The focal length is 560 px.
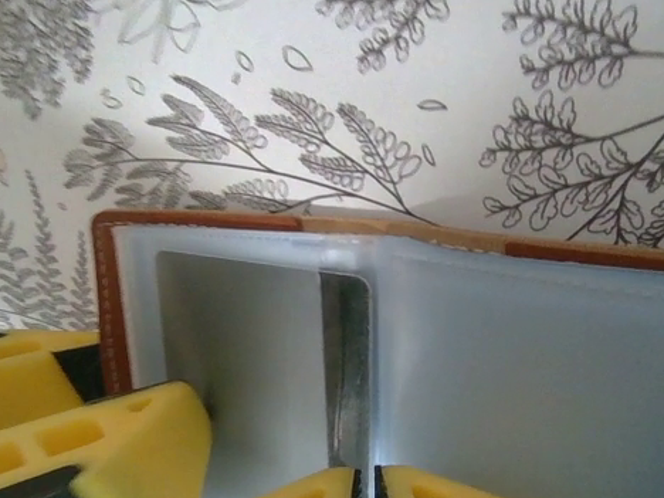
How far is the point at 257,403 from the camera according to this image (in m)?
0.12

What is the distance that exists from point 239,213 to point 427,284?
48mm

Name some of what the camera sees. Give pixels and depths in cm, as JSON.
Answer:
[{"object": "thin grey card", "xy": [346, 352], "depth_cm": 9.8}]

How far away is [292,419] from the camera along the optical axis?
0.11 meters

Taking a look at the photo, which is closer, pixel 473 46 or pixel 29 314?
pixel 473 46

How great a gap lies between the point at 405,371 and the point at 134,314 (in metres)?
0.07

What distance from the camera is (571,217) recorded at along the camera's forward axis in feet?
0.27

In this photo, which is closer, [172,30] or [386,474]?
[386,474]

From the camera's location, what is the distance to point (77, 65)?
14.5 centimetres

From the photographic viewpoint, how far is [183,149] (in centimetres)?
12.8

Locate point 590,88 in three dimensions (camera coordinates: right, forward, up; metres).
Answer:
(0.037, 0.078, 0.023)

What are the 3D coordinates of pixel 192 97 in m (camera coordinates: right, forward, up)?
(-0.030, 0.124, 0.033)

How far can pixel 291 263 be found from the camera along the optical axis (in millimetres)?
103

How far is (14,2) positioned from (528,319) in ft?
0.52

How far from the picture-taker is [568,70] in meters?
0.08

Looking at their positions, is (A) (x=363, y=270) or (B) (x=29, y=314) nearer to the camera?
(A) (x=363, y=270)

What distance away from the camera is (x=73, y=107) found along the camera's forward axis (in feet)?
0.49
